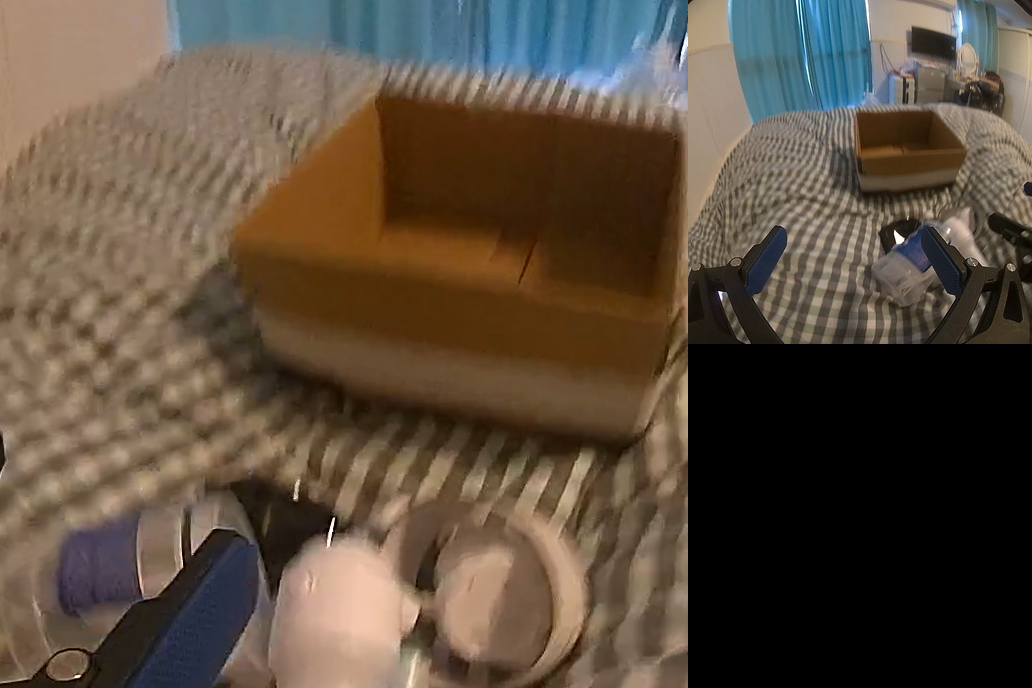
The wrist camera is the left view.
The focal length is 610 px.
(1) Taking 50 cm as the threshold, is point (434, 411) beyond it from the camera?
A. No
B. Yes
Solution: A
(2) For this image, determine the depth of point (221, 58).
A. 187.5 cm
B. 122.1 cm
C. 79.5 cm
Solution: C
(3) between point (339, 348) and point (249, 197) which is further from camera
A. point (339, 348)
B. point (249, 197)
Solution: B
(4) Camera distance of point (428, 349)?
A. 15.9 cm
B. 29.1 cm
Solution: B
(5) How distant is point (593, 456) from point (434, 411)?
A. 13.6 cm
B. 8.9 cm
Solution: B
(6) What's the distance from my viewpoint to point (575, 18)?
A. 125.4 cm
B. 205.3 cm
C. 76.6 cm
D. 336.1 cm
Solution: B
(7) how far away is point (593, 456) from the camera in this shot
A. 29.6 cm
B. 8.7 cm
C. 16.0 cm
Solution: A
